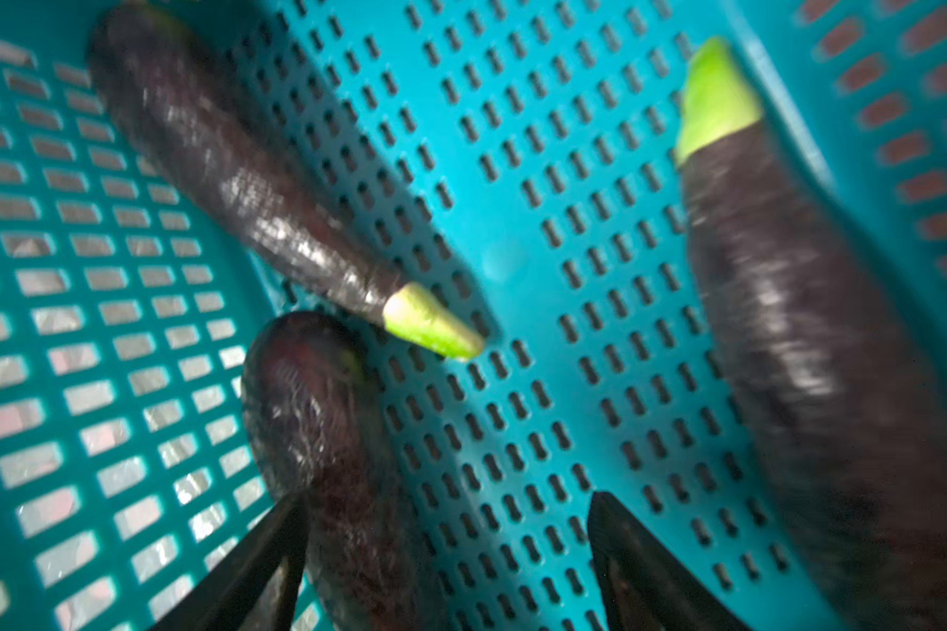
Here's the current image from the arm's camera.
> How far ahead of the fingertips, along the approach axis, is the teal perforated plastic basket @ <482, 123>? I need it in cm. A rough figure will do. Reply in plain English.
For the fingertips to be even with the teal perforated plastic basket, the arm must advance 8 cm.
> gripper to the matt dark vegetable @ <312, 418> move?? left right up down fwd back
I need it in cm. A rough figure will do. Reply in plain English.
Expressed in the hand's own frame, the displacement to the matt dark vegetable @ <312, 418> is 4 cm to the left, 1 cm up and 2 cm forward.
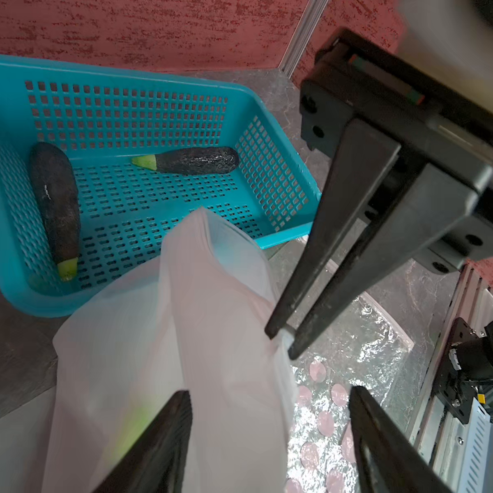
> How far ahead of the fingertips, along the approach axis, is the teal basket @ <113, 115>? I need it in cm. A rough figure will do. Reply in plain English.
For the fingertips to be even with the teal basket, the arm must advance 33 cm.
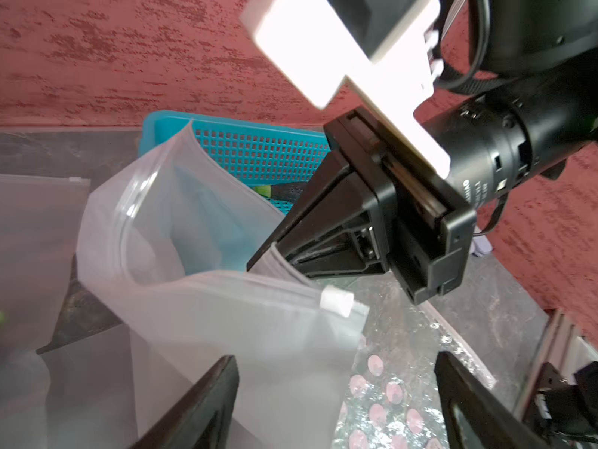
> How far ahead of the fingertips, along the approach axis, is the teal basket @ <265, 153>? I need it in cm. A rough figure will do. Reply in plain English.
For the fingertips to be even with the teal basket, the arm must advance 39 cm.
